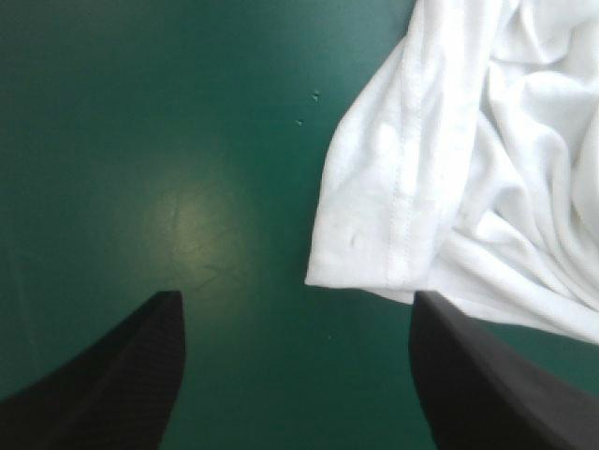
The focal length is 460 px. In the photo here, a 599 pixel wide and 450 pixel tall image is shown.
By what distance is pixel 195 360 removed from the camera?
0.25 meters

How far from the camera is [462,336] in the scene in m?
0.09

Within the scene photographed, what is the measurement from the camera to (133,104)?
23.0cm

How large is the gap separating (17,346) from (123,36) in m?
0.18

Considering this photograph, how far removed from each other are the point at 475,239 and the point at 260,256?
0.10 m

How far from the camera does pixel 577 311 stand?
8.26 inches

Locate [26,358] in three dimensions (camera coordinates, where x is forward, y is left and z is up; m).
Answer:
(0.265, 0.152, -0.089)

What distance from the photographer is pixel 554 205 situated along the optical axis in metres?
0.21

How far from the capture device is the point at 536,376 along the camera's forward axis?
79mm

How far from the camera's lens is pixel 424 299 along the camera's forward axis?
11.0 cm

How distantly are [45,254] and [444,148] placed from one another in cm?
21.0

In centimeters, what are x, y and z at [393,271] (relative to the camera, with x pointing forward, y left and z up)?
(20.7, -4.4, -3.1)

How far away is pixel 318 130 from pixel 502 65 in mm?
84

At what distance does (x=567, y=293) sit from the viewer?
21.3 centimetres

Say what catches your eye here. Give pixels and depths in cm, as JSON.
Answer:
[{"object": "T-shirt", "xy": [402, 216], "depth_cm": 20.4}]
